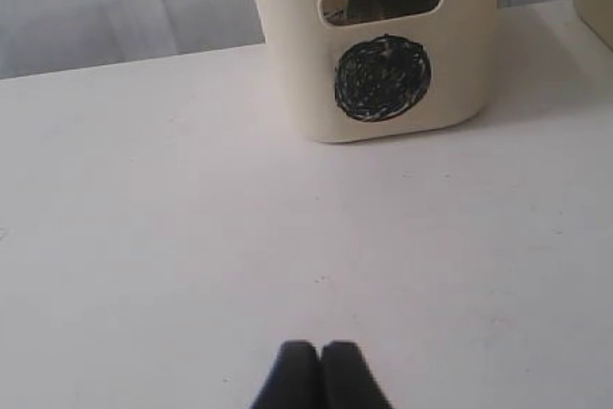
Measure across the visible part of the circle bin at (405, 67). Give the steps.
Physical size ~ 15.8 cm
Edges: (261, 19), (495, 19)
Size in the image = 495 - 261 = 234 px
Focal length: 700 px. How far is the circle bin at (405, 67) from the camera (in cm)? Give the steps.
Distance from the camera = focal length * physical size / size in the image = 700 * 15.8 / 234 = 47.3 cm
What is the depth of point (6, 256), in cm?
46.2
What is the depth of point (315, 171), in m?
0.493
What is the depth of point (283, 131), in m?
0.550
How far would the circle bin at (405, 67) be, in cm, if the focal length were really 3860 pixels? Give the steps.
Distance from the camera = focal length * physical size / size in the image = 3860 * 15.8 / 234 = 260.6 cm
